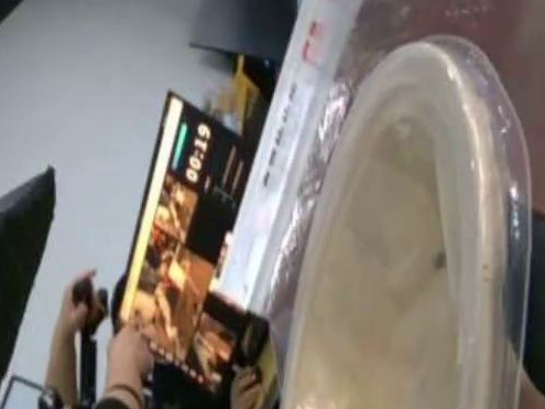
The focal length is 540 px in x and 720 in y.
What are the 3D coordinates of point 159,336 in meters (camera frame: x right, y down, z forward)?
(-0.343, 0.298, 1.588)

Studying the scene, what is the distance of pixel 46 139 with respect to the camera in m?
4.663

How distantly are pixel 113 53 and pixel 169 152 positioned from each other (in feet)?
16.044

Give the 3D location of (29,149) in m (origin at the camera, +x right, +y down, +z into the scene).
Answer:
(-2.130, -0.364, 4.492)

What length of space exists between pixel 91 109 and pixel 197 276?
4.102m

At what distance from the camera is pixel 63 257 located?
3952mm

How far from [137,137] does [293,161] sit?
5.127 m

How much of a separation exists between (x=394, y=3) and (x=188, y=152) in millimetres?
1112

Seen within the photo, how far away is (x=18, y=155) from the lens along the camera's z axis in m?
4.378

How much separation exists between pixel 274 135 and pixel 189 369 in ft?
4.650

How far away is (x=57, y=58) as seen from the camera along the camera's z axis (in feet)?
17.713

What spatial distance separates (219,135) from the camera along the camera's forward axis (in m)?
1.319

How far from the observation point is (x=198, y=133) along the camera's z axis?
4.345 ft

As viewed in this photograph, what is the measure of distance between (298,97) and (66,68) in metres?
5.606

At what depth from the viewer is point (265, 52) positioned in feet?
6.496

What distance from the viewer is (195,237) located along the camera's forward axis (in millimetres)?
1444

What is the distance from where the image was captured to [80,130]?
493.0cm

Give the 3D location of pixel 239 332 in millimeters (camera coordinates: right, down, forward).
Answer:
(-99, 279, 1564)
